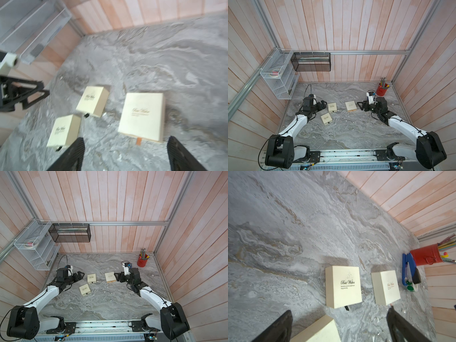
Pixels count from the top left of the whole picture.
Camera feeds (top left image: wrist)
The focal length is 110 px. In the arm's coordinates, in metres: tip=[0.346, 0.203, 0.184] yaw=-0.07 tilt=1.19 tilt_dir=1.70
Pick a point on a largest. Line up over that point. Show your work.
Largest: at (142, 116)
Where the gripper would land: (167, 162)
Gap right in the image ≈ -0.030 m
Gap up in the image ≈ 0.076 m
Image right, in the arm's axes = (cos(yaw), sin(yaw)) = (cos(-0.07), sin(-0.07)) = (0.998, -0.070)
Image up, in the arm's axes = (-sin(yaw), cos(yaw)) = (0.070, 0.998)
Move = gap right × image right + gap up × image up = -0.030 × (0.998, -0.070) + 0.076 × (0.070, 0.998) = (-0.025, 0.078) m
New position = tip + move = (0.346, 0.203) + (-0.025, 0.078) = (0.321, 0.281) m
Distance to move = √((-0.025)² + 0.078²) = 0.082 m
Already lined up (within 0.02 m)? 0.082 ≥ 0.02, so no
